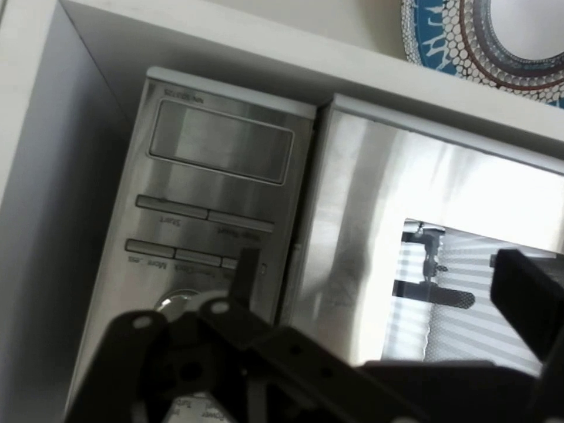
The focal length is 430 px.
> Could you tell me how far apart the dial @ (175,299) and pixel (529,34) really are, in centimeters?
They're about 63.4 cm apart.
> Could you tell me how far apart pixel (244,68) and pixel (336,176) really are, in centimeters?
They're about 7.4 cm apart.
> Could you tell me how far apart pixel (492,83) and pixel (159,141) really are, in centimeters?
They're about 57.5 cm apart.
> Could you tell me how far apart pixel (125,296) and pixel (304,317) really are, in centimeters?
They're about 8.6 cm apart.
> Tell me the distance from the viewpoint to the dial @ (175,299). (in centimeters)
The depth is 19.9 cm.
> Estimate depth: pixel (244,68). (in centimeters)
Around 22.6 cm.
